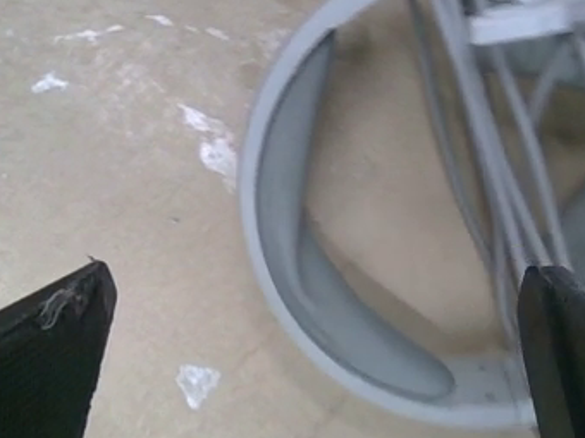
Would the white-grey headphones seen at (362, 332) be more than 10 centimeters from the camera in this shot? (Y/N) Y
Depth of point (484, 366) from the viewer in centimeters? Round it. 30
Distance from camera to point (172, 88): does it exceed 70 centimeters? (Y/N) N
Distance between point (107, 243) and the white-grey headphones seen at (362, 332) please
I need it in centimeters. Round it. 11
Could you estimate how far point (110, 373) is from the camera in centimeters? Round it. 31
